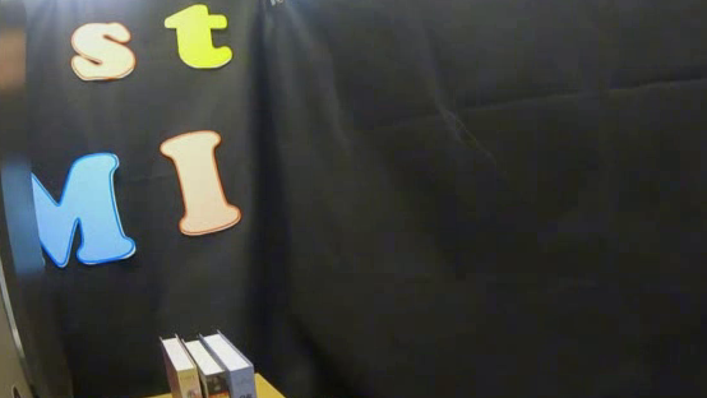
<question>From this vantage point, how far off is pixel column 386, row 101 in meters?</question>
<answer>0.932 m</answer>
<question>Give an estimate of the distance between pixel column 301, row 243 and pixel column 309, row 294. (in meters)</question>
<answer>0.151 m</answer>
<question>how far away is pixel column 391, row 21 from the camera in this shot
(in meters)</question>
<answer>0.915 m</answer>
